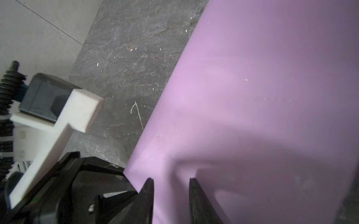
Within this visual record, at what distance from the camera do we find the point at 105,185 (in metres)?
0.116

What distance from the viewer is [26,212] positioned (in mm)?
84

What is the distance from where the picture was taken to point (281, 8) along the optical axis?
0.086 m

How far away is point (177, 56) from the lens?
22.9cm

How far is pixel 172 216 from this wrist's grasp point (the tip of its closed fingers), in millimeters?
26

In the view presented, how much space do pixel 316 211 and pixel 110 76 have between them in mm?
361

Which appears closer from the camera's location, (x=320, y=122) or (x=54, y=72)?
(x=320, y=122)

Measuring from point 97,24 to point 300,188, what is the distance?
566 mm

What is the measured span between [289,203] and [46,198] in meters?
0.160

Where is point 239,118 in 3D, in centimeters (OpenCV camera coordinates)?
(4.7, 0.4, 8.7)

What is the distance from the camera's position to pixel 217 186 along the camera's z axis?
87 mm

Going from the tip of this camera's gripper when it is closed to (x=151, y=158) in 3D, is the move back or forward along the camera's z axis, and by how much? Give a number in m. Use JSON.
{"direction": "forward", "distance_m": 0.026}

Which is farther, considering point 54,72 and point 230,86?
point 54,72

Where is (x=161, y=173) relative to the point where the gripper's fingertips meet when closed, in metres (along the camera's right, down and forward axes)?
(-0.009, 0.001, 0.018)

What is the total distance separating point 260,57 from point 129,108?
226mm

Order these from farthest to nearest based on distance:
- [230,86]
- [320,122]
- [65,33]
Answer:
[65,33], [230,86], [320,122]

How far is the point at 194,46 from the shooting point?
4.68 inches

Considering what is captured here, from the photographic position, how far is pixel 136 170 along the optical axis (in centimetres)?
12.7

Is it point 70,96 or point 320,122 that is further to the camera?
point 70,96

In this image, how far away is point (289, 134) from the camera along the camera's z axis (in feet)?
0.239

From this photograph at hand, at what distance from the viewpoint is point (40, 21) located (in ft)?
1.312

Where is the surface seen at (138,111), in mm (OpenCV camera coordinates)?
(-66, -1, 244)

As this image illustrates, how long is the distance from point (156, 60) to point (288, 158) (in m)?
0.238

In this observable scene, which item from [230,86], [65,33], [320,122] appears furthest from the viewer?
[65,33]

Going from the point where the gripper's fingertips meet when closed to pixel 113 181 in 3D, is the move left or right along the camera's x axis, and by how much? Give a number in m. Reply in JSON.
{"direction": "left", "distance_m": 0.056}

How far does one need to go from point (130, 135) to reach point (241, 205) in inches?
7.94

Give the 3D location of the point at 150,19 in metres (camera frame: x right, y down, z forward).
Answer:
(-0.049, -0.199, 0.288)
